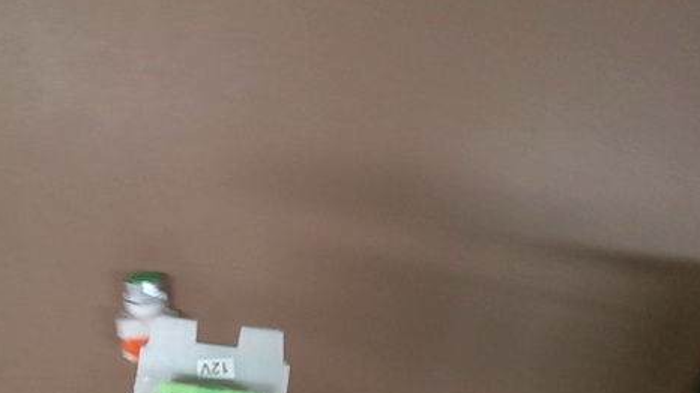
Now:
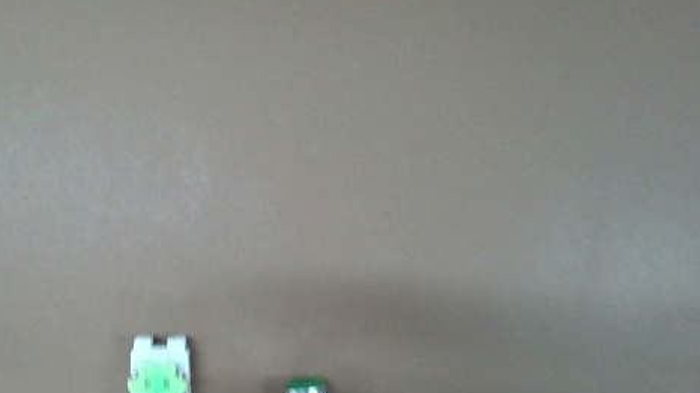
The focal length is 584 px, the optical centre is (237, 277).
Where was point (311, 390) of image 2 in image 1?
[145, 284]
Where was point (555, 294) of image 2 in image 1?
[373, 210]
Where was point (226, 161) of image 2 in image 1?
[77, 66]
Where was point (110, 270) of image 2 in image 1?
out of view
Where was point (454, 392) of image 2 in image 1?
[278, 291]
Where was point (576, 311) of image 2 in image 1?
[390, 226]
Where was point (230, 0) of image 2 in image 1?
out of view
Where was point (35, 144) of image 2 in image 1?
out of view
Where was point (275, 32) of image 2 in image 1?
out of view
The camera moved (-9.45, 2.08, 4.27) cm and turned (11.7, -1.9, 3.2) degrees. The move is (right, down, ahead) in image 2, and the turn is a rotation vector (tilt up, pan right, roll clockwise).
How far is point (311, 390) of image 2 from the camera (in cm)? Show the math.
Match in image 1: (145, 284)
Lens distortion: small
Corrected for the turn = (145, 284) rotated by (-11.7, 1.9, -3.2) degrees = (167, 410)
Disparity in x = 167 - 311 = -144 px
Pixels from centre = 167 - 237 = -70 px
Depth = (focal length * move right - pixels from centre * move ahead) / disparity = (584 * (-9.45) - (-70) * 4.27) / (-144) = (-5518.8 - (-298.9)) / (-144) = -5219.9 / (-144) = 36.2 cm
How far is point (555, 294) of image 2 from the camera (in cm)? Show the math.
Match in image 1: (373, 210)
Lens distortion: small
Corrected for the turn = (373, 210) rotated by (-11.7, 1.9, -3.2) degrees = (392, 321)
Disparity in x = 392 - 555 = -163 px
Pixels from centre = 392 - 237 = 155 px
Depth = (focal length * move right - pixels from centre * move ahead) / disparity = (584 * (-9.45) - 155 * 4.27) / (-163) = (-5518.8 - 661.85) / (-163) = -6180.65 / (-163) = 37.9 cm
